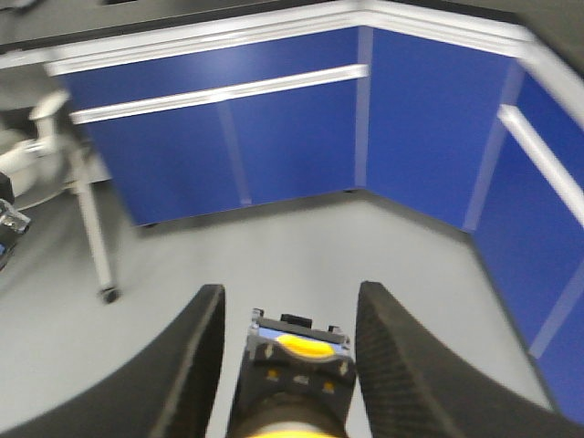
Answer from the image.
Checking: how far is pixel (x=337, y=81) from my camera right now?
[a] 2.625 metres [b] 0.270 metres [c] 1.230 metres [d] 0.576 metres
[c] 1.230 metres
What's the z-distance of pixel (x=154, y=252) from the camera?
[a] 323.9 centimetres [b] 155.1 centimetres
[b] 155.1 centimetres
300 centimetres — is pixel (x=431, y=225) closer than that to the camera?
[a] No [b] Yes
[b] Yes
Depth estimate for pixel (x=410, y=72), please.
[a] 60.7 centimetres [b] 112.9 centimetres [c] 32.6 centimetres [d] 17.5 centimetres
[b] 112.9 centimetres
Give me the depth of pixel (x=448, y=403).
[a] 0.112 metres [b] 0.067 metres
[b] 0.067 metres
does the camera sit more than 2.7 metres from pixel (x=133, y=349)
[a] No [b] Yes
[a] No
